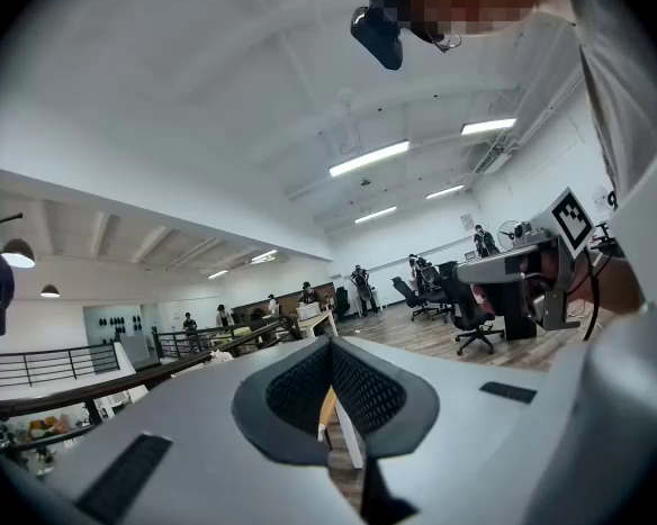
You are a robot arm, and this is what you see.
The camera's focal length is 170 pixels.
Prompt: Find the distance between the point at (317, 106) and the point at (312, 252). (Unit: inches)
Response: approx 114.2 in

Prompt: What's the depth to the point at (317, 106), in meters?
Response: Around 1.734 m.

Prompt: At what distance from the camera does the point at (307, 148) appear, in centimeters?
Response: 245.2 cm from the camera.

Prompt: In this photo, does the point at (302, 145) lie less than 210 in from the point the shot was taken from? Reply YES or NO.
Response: YES

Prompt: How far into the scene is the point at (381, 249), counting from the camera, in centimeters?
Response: Maybe 524.2 cm.

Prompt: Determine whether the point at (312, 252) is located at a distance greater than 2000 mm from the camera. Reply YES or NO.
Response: YES

